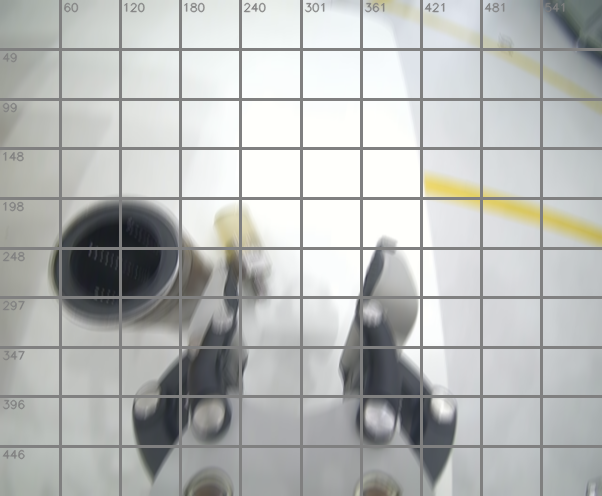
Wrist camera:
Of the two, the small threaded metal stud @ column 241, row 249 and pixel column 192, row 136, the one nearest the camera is the small threaded metal stud @ column 241, row 249.
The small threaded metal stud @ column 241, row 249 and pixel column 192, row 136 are 11.8 cm apart.
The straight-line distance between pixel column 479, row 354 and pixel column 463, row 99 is 144.1 cm.
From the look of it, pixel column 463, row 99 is 127.5 cm from the camera.
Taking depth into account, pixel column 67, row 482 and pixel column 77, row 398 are 4.7 cm apart.
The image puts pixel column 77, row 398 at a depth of 12.7 cm.
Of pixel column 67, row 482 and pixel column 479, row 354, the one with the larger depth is pixel column 479, row 354.
